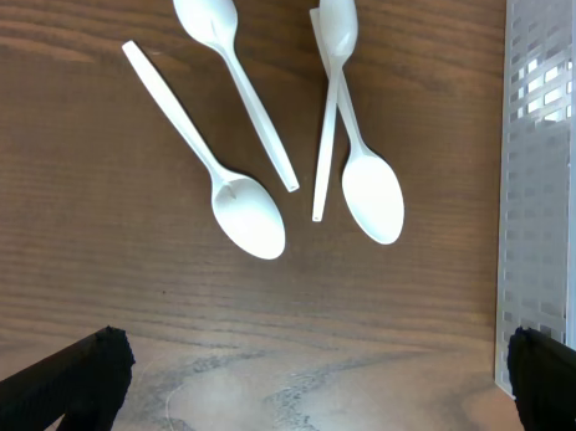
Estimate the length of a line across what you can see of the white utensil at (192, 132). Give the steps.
Real size ≈ 16.9 cm
Opposite edges: (131, 41), (275, 257)
Size in pixels = √((275 − 131)² + (257 − 41)²) = 260 px
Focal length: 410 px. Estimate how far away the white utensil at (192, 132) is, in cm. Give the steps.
Depth = focal length × real size ÷ size in pixels = 410 × 16.9 ÷ 260 = 26.6 cm
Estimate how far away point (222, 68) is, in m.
0.268
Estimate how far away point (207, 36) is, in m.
0.263
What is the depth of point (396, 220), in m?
0.262
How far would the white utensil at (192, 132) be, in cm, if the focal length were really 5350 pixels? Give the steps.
Depth = focal length × real size ÷ size in pixels = 5350 × 16.9 ÷ 260 = 347.7 cm
